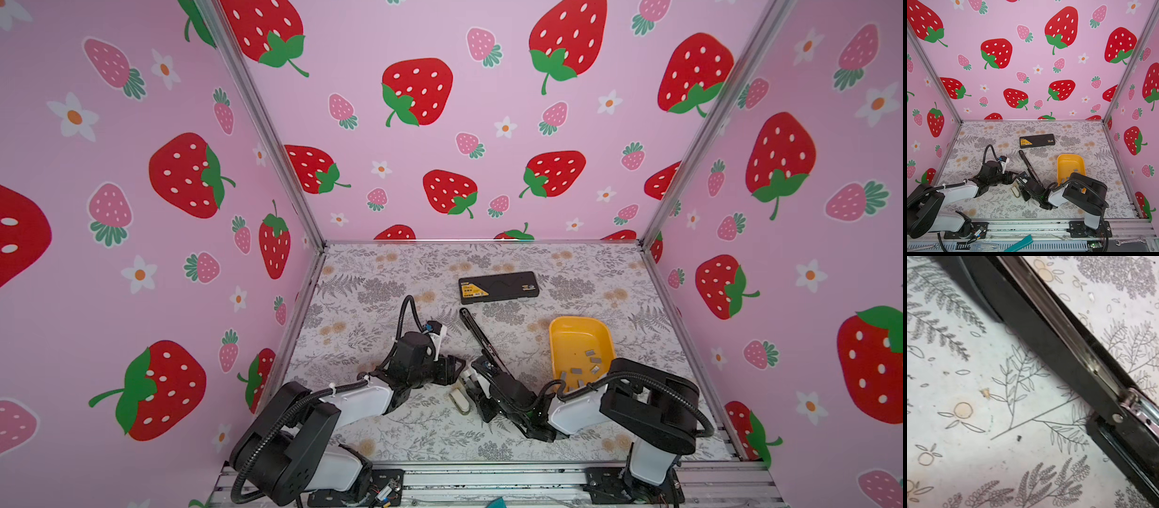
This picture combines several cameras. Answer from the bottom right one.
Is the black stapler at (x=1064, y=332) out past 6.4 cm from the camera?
yes
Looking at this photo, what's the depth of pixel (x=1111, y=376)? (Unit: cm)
15.6
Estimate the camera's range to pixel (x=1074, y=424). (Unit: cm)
16.8
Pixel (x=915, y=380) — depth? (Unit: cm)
14.1
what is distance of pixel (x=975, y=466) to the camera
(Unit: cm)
13.5
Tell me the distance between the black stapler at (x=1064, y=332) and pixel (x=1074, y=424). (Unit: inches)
1.9
